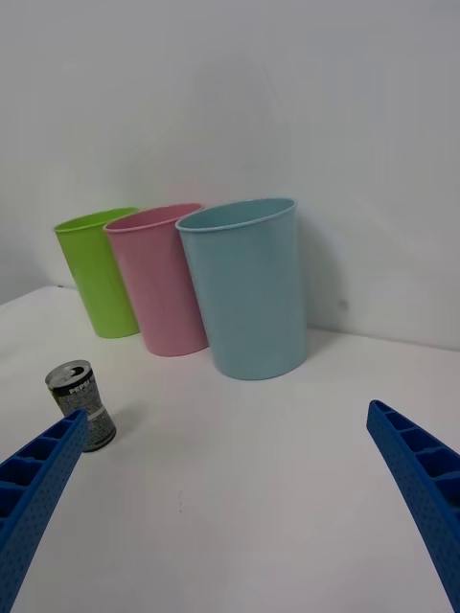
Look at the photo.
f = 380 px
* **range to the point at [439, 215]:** 45.3 cm
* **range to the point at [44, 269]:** 114.8 cm
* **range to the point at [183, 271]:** 57.3 cm
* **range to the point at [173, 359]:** 62.8 cm
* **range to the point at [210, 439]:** 44.3 cm
